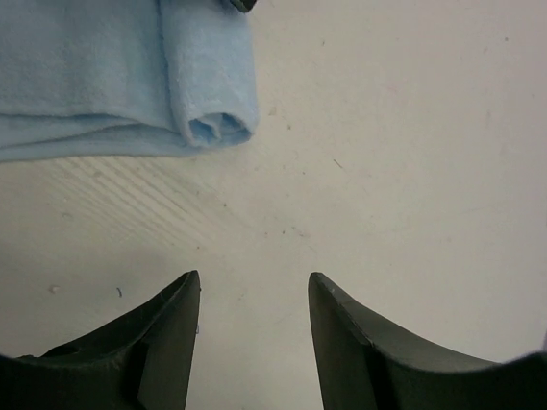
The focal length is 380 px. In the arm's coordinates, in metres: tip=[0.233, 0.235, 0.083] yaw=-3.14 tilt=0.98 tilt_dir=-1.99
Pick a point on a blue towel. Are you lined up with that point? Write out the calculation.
Blue towel: pixel (47, 79)
Where the gripper would land, going straight down: (184, 266)
Offset right in the image ≈ -0.068 m
Offset up in the image ≈ 0.089 m
Image right, in the arm's axes = (cos(yaw), sin(yaw)) = (cos(-3.14), sin(-3.14)) = (-1.000, -0.002)
Image up, in the arm's axes = (-sin(yaw), cos(yaw)) = (0.002, -1.000)
Move = offset right × image right + offset up × image up = -0.068 × (-1.000, -0.002) + 0.089 × (0.002, -1.000) = (0.068, -0.089) m
Target = tip + move = (0.233, 0.235) + (0.068, -0.089) = (0.301, 0.146) m
Length of the move = √(0.068² + (-0.089)²) = 0.112 m
Lined up (within 0.02 m)? 0.112 ≥ 0.02, so no
